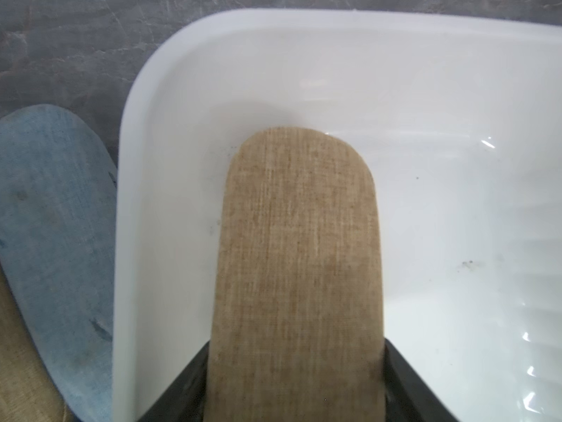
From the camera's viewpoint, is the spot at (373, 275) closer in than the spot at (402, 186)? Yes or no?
Yes
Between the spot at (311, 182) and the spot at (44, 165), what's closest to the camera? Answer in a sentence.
The spot at (311, 182) is nearer.
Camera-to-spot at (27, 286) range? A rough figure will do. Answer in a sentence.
That's 0.12 m.
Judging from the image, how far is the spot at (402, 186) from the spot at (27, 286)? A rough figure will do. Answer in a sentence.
I'd say 0.22 m.
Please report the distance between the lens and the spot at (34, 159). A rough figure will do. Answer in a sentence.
The camera is 0.12 m from the spot at (34, 159).
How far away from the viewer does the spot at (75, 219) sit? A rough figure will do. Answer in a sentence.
I'd say 0.12 m.
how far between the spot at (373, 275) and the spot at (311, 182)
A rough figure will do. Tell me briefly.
Roughly 0.04 m in a straight line.
